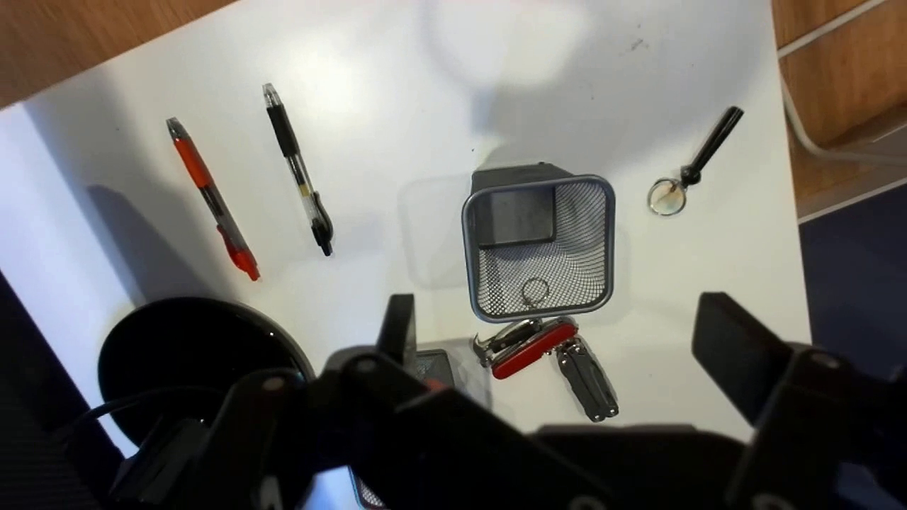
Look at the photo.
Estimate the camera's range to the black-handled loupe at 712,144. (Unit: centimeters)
42.1 centimeters.
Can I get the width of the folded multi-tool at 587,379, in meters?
0.036 meters.
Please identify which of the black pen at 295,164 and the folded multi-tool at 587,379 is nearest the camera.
The black pen.
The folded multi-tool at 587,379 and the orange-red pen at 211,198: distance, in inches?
14.5 inches.
